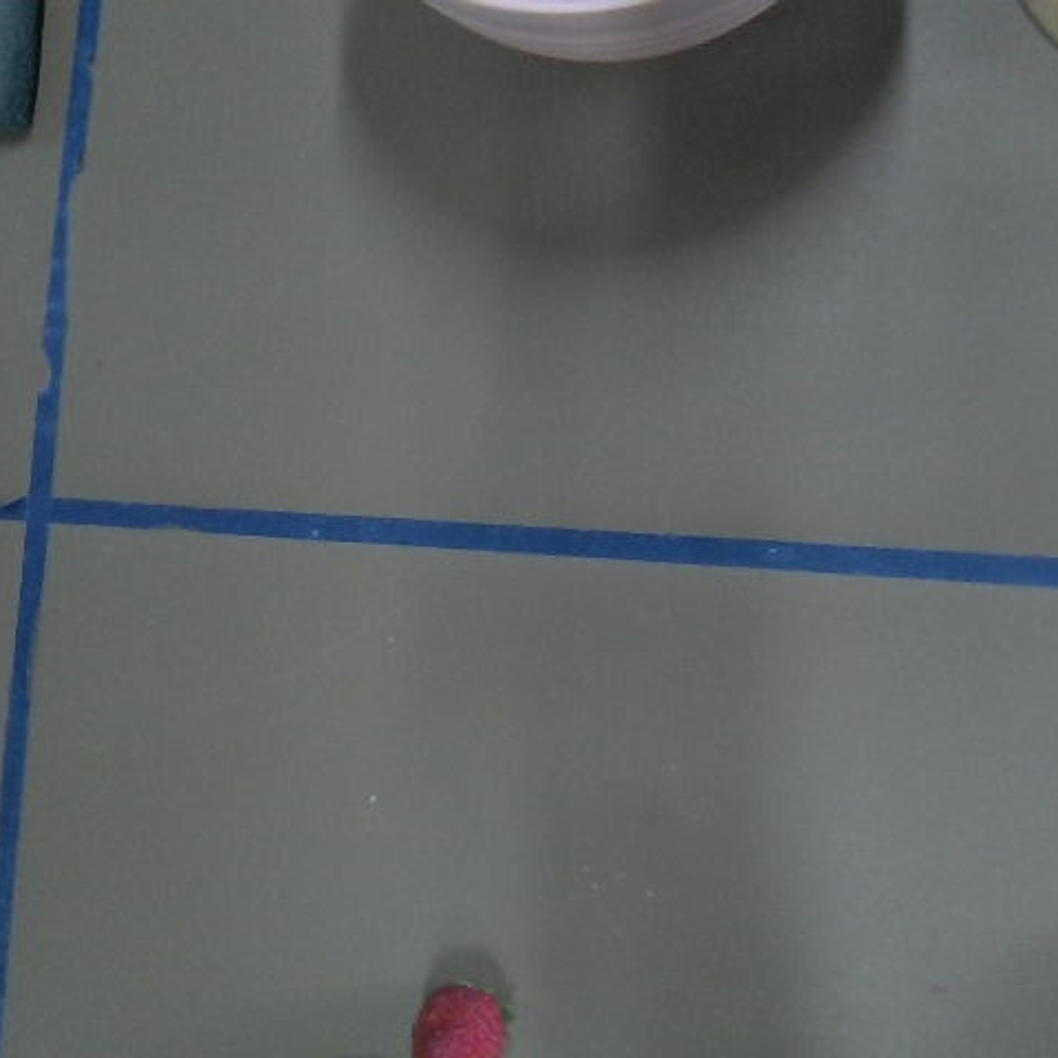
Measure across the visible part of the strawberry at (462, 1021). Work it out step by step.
Actual size ≈ 2.8 cm
Opposite edges: (417, 1021), (503, 1021)
Size in pixels = 503 - 417 = 86 px
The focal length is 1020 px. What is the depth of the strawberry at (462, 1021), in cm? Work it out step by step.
Distance from the camera = focal length * actual size / size in pixels = 1020 * 2.8 / 86 = 33.2 cm
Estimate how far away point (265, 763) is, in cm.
36.8
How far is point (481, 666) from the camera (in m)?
0.358
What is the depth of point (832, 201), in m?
0.348
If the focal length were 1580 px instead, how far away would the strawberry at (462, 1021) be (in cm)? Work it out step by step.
Distance from the camera = focal length * actual size / size in pixels = 1580 * 2.8 / 86 = 51.4 cm
